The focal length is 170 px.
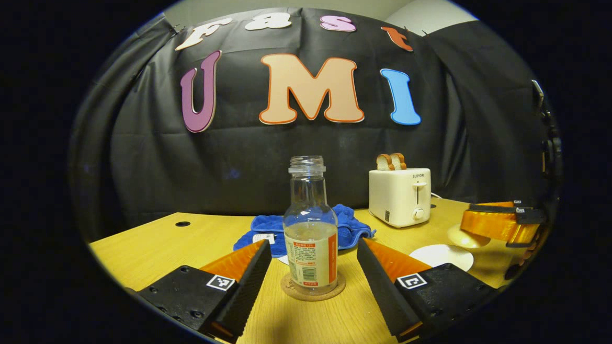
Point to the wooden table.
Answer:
(151,244)

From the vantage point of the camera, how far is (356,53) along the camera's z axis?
18.63 inches

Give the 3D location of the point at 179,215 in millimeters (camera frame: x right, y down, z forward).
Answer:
(-494, 191, 495)

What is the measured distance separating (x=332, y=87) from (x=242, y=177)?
0.439 metres

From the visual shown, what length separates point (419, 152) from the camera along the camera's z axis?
20.72 inches

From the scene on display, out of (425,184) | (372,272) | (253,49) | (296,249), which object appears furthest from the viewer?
(253,49)

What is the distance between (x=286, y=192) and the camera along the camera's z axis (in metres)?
0.513

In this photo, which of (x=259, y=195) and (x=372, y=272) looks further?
(x=259, y=195)

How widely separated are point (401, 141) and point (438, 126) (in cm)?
22.0

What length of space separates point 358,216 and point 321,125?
33.6cm

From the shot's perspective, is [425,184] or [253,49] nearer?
[425,184]

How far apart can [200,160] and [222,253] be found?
14.80 inches

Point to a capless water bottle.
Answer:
(311, 234)

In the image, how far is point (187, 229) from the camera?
375 mm

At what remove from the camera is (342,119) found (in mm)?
492

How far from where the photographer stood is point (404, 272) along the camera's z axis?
0.253ft

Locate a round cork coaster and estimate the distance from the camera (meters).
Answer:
(315, 297), 0.157 meters

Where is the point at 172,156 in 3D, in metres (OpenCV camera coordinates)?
(-0.518, -0.068, 0.495)

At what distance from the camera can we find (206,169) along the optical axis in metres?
0.499

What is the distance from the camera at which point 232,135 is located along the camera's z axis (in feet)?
1.595
